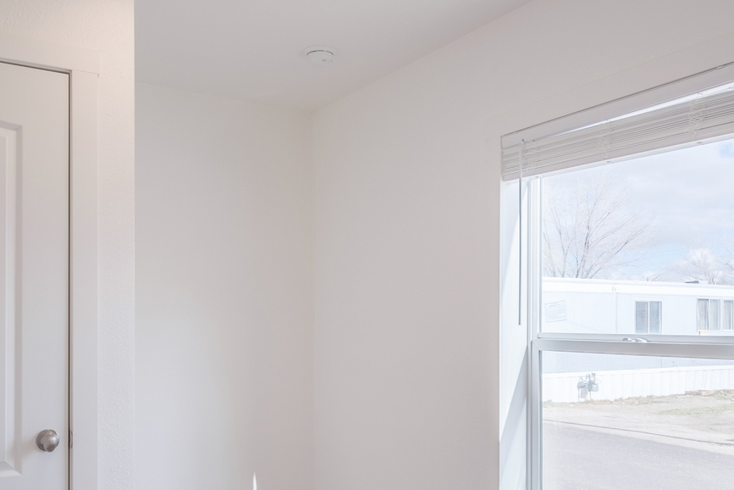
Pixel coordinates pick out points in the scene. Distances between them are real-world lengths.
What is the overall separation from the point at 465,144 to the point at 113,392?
1713 millimetres

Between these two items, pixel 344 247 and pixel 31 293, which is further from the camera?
pixel 344 247

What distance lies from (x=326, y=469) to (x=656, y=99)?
2.51 m

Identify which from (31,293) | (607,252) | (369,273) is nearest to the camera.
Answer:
(31,293)

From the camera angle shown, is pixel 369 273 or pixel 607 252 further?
pixel 369 273

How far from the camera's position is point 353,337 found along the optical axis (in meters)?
3.65

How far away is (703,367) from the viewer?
7.09 ft

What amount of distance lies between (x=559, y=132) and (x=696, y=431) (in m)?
1.10

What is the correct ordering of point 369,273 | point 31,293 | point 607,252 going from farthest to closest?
point 369,273
point 607,252
point 31,293

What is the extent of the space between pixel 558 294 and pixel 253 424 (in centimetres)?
186

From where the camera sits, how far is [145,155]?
3.55 metres

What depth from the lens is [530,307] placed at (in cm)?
279

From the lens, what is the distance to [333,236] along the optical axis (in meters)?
3.87

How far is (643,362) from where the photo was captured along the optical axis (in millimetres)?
2325

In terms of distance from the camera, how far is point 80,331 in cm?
218

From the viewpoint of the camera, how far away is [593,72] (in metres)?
2.51

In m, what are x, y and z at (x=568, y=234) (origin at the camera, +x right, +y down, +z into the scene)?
(0.73, -0.02, 2.69)

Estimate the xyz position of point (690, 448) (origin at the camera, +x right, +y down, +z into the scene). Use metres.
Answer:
(0.97, 0.63, 2.16)

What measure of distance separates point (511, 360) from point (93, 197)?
164 cm

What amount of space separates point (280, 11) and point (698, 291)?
179cm

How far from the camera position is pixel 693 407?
7.13 ft

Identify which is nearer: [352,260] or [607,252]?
[607,252]

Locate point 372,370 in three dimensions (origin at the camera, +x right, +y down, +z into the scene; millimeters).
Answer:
(14, 639, 3494)
